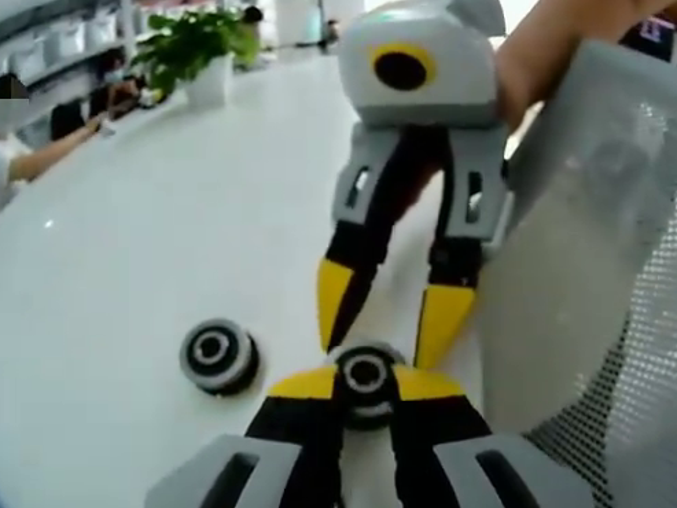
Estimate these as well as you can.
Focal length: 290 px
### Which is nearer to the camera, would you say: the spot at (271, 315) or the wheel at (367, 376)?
the wheel at (367, 376)

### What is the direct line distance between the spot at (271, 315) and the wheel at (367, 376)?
about 8 centimetres

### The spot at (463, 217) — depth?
about 12 centimetres

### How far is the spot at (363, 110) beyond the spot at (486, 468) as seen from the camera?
about 9 centimetres

